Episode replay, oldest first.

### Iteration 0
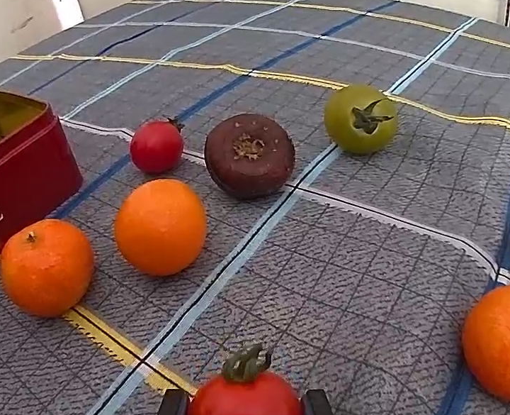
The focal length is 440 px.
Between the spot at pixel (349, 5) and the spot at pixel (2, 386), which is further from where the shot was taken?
I'd go with the spot at pixel (349, 5).
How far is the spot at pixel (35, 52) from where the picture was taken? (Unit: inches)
Somewhere near 20.3 in.
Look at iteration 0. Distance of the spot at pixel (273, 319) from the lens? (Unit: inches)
Somewhere near 6.0 in.

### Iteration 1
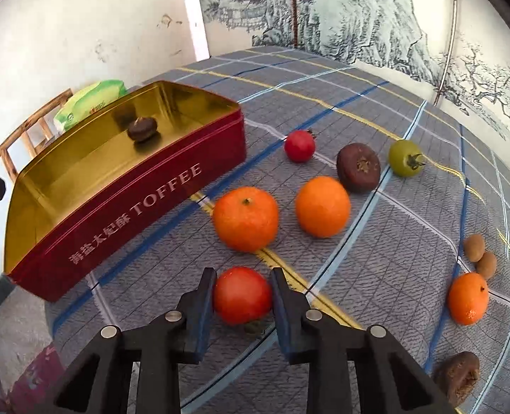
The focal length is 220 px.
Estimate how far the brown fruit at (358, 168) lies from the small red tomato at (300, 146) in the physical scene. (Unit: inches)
Close to 2.1 in.
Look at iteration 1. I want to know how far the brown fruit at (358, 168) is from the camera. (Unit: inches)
I'd estimate 6.1 in.

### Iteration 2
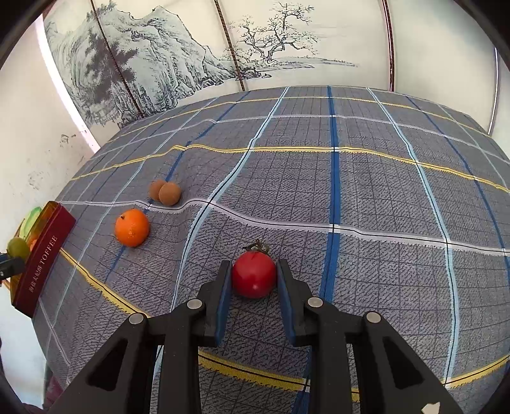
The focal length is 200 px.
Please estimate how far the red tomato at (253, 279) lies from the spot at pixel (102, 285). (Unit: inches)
Looks like 6.4 in.

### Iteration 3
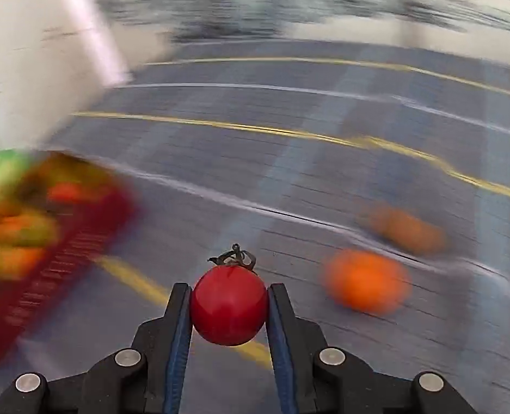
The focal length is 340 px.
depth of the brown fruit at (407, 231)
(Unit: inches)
8.5 in.
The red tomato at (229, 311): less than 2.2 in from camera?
no
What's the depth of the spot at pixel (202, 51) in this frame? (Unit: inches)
27.0 in or so.
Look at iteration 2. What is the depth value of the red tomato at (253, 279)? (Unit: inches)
The red tomato at (253, 279) sits about 4.2 in away.
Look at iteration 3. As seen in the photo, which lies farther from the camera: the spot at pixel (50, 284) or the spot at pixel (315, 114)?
It would be the spot at pixel (315, 114).
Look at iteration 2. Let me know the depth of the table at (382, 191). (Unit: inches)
That's 5.8 in.
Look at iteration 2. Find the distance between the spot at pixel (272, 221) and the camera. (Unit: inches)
Around 6.2 in.
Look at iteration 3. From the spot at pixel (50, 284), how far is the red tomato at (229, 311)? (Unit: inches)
Around 9.1 in.
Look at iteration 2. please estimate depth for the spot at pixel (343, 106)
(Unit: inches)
The spot at pixel (343, 106) sits about 11.1 in away.
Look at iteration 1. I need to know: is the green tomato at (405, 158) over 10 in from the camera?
no
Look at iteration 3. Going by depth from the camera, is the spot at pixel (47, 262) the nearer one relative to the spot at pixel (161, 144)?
yes
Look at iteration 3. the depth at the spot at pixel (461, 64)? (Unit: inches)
Somewhere near 16.5 in.
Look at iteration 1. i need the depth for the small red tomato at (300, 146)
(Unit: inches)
7.0 in or so.
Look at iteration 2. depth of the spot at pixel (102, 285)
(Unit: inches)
5.8 in from the camera.
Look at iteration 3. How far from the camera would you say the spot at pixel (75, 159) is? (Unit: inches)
Around 14.1 in.
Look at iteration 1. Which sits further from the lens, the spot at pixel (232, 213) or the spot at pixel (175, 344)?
The spot at pixel (232, 213) is the more distant one.
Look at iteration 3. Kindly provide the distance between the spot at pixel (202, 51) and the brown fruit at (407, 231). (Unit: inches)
Roughly 25.0 in.
